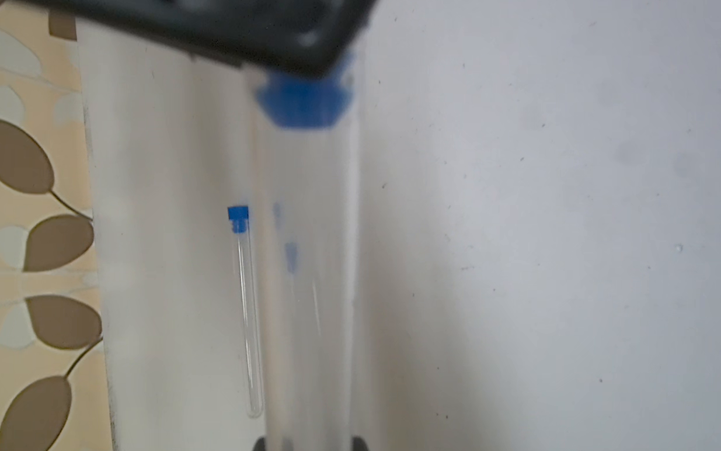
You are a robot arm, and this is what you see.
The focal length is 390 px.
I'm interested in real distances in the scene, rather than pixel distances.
From the spot at x=565, y=55 to the spot at x=598, y=388 it is 13.7 cm.
Seen from the camera, the spot at x=565, y=55 lies at a depth of 18.8 cm.
The spot at x=16, y=315 is at a depth of 44.7 cm.
The distance between the lens and the spot at x=531, y=83 is 19.6 cm.
The distance separating the spot at x=54, y=420 and the spot at x=531, y=83 is roughly 62.2 cm.
Relative to the spot at x=542, y=79, the spot at x=54, y=420 is further back by 26.4 cm.
The image puts the spot at x=598, y=388 at a depth of 17.9 cm.
